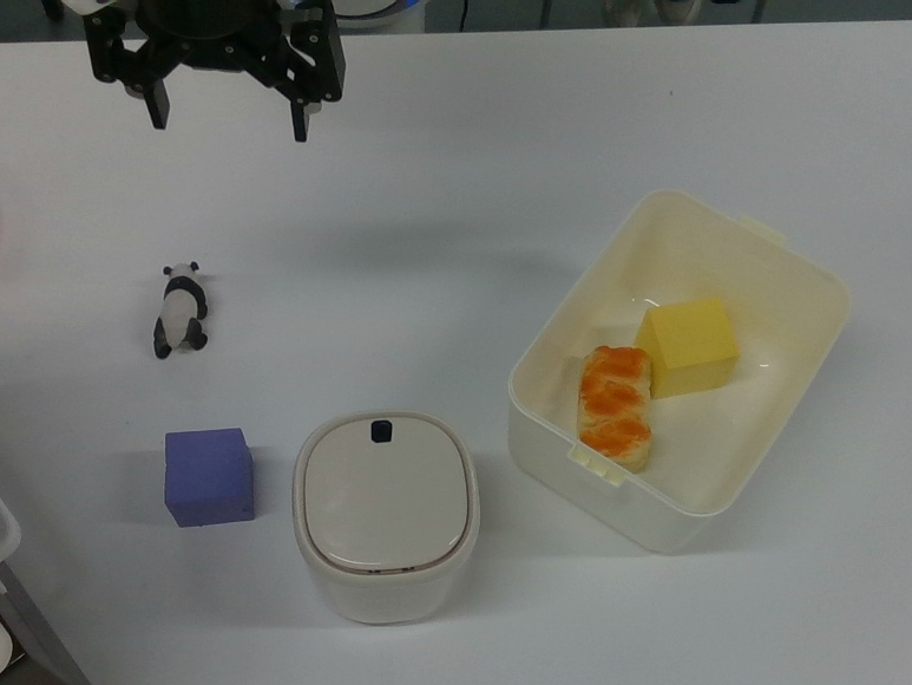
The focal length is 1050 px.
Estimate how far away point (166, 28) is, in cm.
57.0
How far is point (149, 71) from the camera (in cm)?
62.9
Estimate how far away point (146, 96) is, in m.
0.660
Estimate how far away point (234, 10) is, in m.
0.562
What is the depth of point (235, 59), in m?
0.610
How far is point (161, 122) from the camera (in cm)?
68.5
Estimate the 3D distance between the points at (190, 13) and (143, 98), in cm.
12.7
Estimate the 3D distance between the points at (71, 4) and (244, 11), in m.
0.103
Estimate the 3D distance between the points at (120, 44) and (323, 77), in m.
0.130
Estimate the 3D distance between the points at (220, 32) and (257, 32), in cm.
3.5
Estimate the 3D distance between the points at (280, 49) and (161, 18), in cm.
9.0
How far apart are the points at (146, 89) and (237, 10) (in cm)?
11.6
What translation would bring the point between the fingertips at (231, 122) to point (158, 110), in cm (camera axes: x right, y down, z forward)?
-4.4, -0.2, -1.8
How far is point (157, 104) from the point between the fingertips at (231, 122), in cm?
4.9
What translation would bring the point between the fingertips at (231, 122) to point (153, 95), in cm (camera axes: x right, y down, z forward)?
-4.3, -0.8, -3.2
